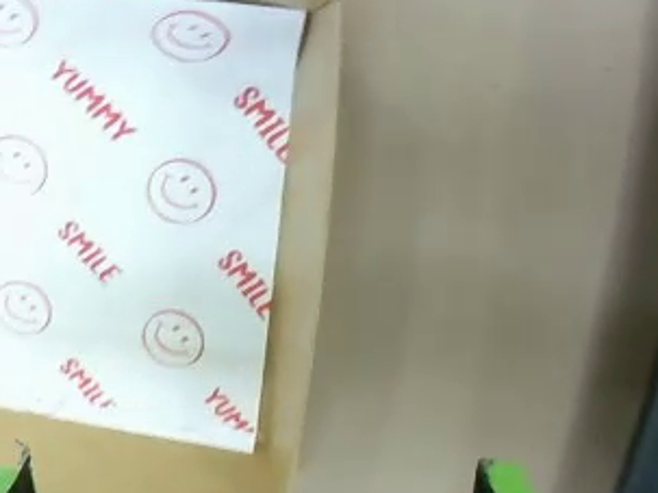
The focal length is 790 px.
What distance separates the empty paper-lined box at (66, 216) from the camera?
Estimated at 202 millimetres.

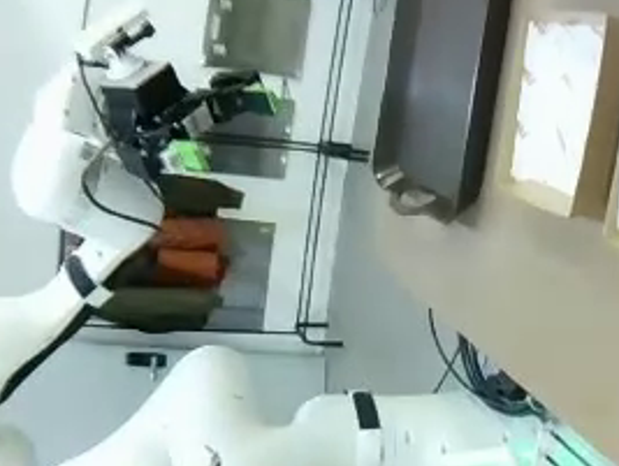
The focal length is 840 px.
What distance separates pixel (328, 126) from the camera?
Estimated at 4167 millimetres.

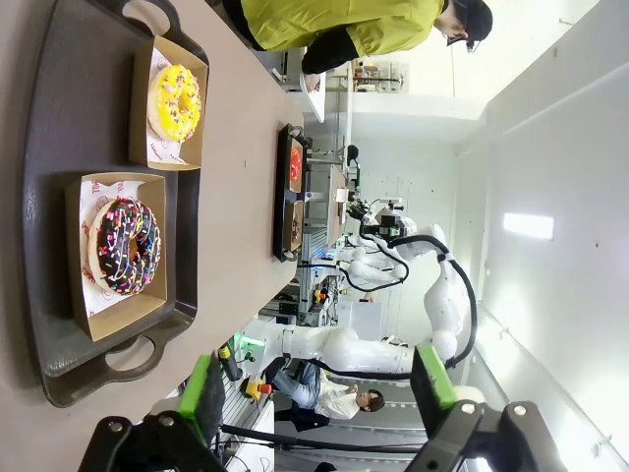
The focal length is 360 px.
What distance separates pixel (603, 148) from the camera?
Estimated at 1822 millimetres.

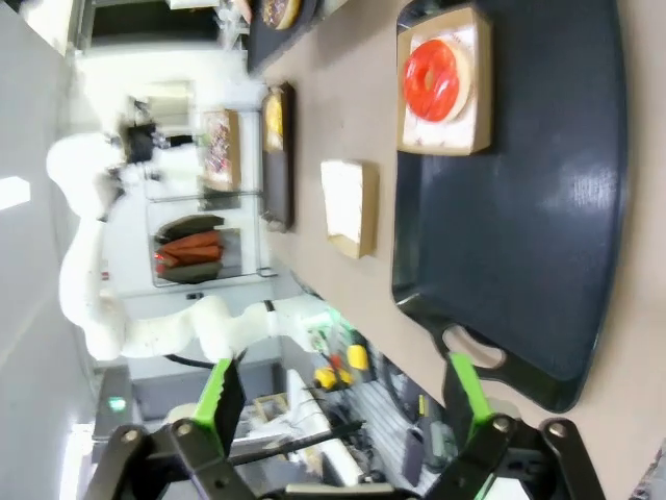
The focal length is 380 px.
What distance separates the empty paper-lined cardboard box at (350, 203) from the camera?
Estimated at 602 millimetres.

